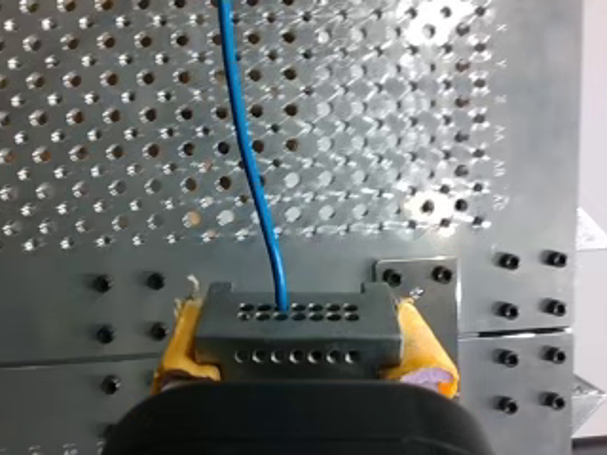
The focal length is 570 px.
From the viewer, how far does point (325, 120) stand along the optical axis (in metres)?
0.33

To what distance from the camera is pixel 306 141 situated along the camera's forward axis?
331mm

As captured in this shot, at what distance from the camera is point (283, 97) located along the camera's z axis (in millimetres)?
327

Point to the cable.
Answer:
[251,162]

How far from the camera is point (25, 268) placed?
32.3cm

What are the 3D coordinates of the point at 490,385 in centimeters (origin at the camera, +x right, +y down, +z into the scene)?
(11.6, 9.8, 35.6)

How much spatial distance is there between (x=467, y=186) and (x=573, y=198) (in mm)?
66

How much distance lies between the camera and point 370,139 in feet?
1.10

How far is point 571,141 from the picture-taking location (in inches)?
13.61

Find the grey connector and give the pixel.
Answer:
(296, 328)

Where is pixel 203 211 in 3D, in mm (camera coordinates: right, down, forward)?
(-58, -9, 330)

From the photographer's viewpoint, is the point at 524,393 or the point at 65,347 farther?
the point at 524,393

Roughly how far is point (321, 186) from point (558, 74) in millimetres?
153

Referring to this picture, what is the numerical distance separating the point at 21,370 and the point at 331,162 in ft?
0.71

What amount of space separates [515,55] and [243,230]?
0.19 metres

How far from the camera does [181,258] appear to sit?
331 mm

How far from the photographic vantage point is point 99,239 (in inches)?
12.86
